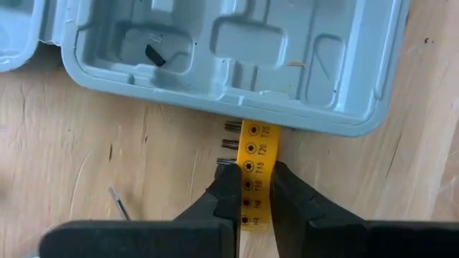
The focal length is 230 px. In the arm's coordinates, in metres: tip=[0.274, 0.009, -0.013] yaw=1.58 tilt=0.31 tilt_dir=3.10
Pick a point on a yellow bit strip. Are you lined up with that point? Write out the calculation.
Yellow bit strip: at (255, 178)
Where the gripper would land: (252, 171)
Gap right in the image ~ 0.000 m
Gap up in the image ~ -0.001 m
Image right, in the arm's axes = (cos(yaw), sin(yaw)) = (cos(1.58), sin(1.58)) = (-0.009, 1.000)
Image up, in the arm's axes = (-sin(yaw), cos(yaw)) = (-1.000, -0.009)
Move = gap right * image right + gap up * image up = 0.000 * (-0.009, 1.000) + (-0.001) * (-1.000, -0.009) = (0.001, 0.000) m
New position = tip + move = (0.274, 0.009) + (0.001, 0.000) = (0.275, 0.009) m
Length of the move = sqrt(0.001**2 + 0.000**2) = 0.001 m
Lined up (within 0.02 m)? 0.001 < 0.02, so yes
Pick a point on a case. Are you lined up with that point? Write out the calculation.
Case: at (237, 58)
Where the gripper would land: (252, 171)
Gap right in the image ~ -0.008 m
Gap up in the image ~ 0.050 m
Image right, in the arm's axes = (cos(yaw), sin(yaw)) = (cos(1.58), sin(1.58)) = (-0.009, 1.000)
Image up, in the arm's axes = (-sin(yaw), cos(yaw)) = (-1.000, -0.009)
Move = gap right * image right + gap up * image up = -0.008 * (-0.009, 1.000) + 0.050 * (-1.000, -0.009) = (-0.050, -0.008) m
New position = tip + move = (0.274, 0.009) + (-0.050, -0.008) = (0.224, 0.001) m
Length of the move = sqrt((-0.050)**2 + (-0.008)**2) = 0.051 m
Lined up (within 0.02 m)? 0.051 >= 0.02, so no
